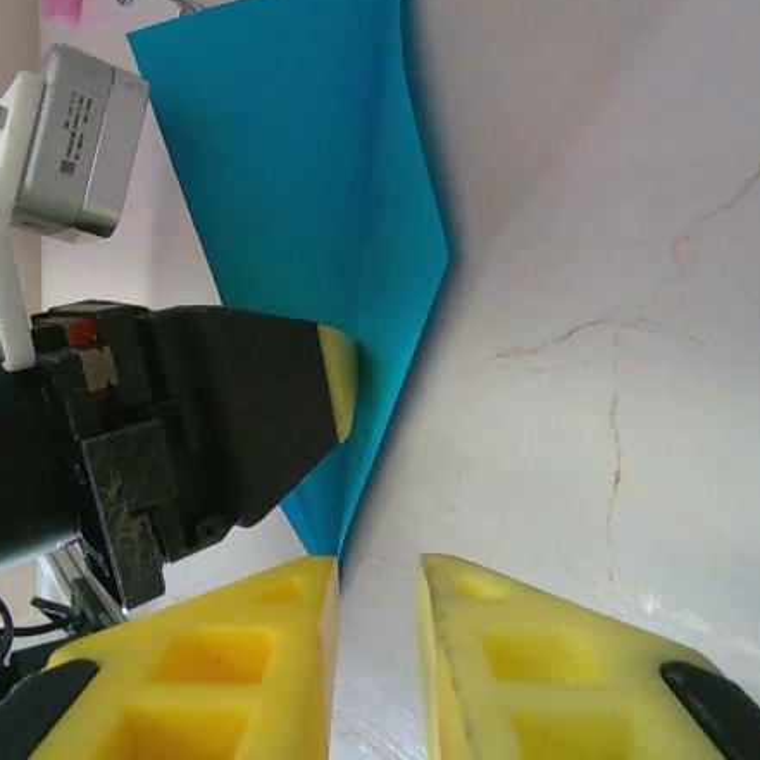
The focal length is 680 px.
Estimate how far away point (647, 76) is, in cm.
14.1
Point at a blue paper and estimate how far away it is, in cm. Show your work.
Position in the image: (278, 88)
Edge pixels: (221, 297), (444, 230)
Size in the image = sqrt((444 - 221)^2 + (297 - 230)^2) = 233 px
Physical size ≈ 7.3 cm
Distance = focal length * physical size / size in the image = 680 * 7.3 / 233 = 21.3 cm
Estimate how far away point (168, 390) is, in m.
0.167
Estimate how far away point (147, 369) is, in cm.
16.7
